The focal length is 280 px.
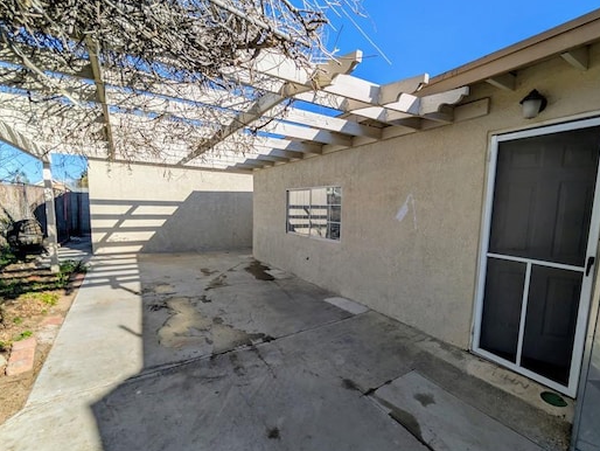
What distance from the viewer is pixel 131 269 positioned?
7.62 m

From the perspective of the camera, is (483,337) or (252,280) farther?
(252,280)

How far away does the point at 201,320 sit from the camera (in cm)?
423

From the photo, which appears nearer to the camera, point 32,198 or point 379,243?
point 379,243

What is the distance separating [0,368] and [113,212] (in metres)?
7.28

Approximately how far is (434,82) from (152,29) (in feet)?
8.60

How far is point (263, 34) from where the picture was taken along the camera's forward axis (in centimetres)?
180

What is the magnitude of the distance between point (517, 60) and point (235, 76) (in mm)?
2294

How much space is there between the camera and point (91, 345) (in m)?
3.46

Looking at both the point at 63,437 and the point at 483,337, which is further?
the point at 483,337

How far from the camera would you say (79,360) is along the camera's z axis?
10.3 ft

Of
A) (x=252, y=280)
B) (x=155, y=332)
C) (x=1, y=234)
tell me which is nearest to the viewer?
(x=155, y=332)

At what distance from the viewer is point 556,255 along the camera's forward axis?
8.51 ft

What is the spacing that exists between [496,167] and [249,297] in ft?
14.3

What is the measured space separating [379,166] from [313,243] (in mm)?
2487

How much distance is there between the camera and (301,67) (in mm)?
2127

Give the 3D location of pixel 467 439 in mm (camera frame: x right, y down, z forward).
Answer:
(1256, 1600, 1991)

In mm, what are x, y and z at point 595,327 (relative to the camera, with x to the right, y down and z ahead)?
(1992, 687, 1785)

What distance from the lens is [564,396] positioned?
96.0 inches

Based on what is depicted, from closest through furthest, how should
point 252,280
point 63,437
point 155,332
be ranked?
point 63,437
point 155,332
point 252,280

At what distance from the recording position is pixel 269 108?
2.95m

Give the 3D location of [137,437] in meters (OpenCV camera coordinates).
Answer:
(-1.18, 1.55, 2.07)

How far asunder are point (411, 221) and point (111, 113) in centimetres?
421
